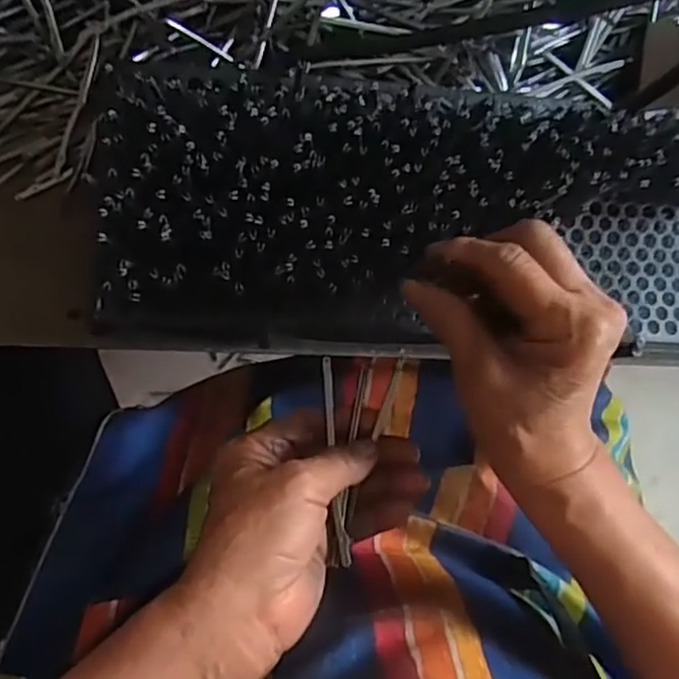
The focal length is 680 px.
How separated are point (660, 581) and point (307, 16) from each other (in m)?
0.366

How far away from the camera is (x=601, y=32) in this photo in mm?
472

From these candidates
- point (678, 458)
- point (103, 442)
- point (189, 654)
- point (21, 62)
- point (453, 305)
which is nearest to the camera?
point (189, 654)

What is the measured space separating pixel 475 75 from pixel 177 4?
7.76 inches

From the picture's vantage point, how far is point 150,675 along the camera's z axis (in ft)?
0.859

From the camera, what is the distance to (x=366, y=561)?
400 millimetres

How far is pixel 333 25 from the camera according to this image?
1.404 ft

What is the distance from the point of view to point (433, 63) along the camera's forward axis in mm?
442

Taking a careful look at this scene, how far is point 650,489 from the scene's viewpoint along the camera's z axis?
1.039 meters

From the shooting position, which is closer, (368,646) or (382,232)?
(368,646)

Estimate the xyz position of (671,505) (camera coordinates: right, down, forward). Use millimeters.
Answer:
(513, 257, 1043)

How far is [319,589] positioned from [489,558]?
165 millimetres

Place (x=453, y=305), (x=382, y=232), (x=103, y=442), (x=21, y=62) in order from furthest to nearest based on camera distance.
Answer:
(x=103, y=442), (x=21, y=62), (x=382, y=232), (x=453, y=305)

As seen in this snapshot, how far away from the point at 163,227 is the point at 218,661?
196mm

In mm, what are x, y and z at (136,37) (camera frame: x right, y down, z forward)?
(-121, -181, 404)

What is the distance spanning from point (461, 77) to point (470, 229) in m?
0.151

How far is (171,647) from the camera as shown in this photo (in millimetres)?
265

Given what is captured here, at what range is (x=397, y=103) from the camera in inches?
13.68

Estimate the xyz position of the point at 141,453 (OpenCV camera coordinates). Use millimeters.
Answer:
(-140, 81, 479)

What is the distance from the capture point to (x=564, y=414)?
0.294 m

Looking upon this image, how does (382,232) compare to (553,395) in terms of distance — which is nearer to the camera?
(553,395)

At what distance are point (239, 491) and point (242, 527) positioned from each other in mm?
18
